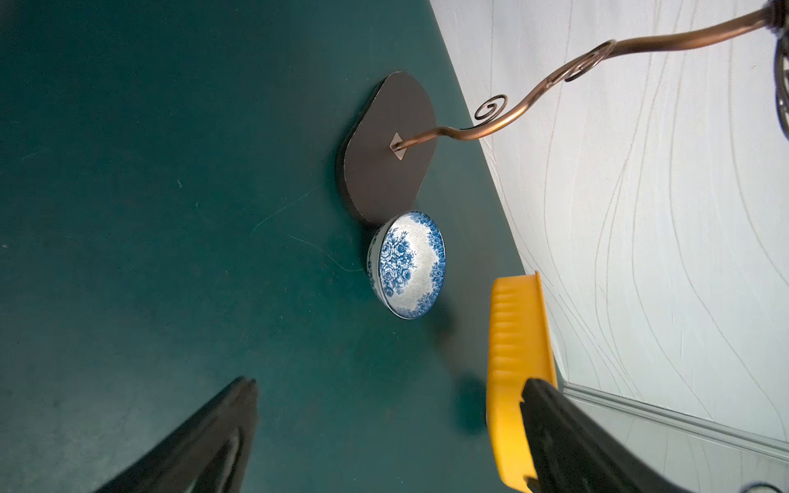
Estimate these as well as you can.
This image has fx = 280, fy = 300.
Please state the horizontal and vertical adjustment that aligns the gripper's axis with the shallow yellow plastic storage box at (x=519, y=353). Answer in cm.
right: 13 cm; down: 13 cm
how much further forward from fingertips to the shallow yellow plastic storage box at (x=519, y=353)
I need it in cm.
14 cm
